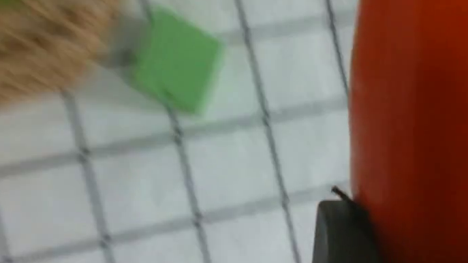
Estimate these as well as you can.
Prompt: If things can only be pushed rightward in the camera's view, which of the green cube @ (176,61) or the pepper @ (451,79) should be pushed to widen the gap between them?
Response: The pepper

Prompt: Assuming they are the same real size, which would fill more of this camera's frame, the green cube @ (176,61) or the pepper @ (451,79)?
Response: The pepper

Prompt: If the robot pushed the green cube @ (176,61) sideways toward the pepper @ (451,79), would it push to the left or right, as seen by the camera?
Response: Right

